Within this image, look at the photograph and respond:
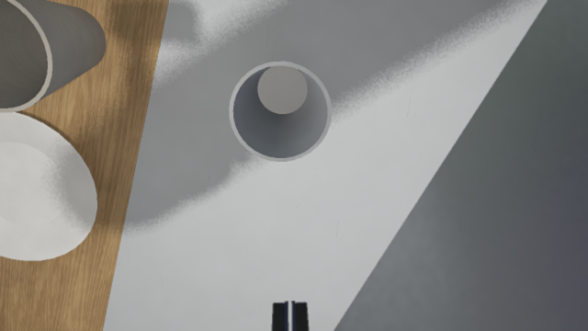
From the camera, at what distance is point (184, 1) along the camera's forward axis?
35.9cm

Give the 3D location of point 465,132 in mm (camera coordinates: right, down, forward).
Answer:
(478, -91, 1134)

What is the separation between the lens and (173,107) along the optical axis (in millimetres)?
393

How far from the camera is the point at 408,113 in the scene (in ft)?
1.305

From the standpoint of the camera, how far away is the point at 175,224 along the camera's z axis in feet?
1.446

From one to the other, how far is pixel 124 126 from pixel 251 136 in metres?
0.154

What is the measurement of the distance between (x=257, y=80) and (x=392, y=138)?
0.146 metres

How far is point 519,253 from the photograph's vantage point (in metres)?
1.281

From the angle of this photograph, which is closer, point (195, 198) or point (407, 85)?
point (407, 85)

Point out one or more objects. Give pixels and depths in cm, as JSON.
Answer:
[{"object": "cup", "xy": [280, 111], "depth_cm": 39.2}, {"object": "plate", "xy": [41, 191], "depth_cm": 42.0}]

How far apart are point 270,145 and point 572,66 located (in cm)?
108.5

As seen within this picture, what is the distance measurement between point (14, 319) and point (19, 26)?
13.87 inches

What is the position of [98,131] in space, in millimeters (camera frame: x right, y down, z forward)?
(-193, -33, 401)

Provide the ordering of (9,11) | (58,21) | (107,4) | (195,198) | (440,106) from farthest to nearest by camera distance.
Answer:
1. (195,198)
2. (440,106)
3. (107,4)
4. (9,11)
5. (58,21)

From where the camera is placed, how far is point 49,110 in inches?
15.46

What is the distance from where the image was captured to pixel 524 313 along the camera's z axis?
136.8 centimetres

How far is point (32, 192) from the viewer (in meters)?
0.420

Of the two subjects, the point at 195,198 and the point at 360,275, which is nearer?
the point at 195,198
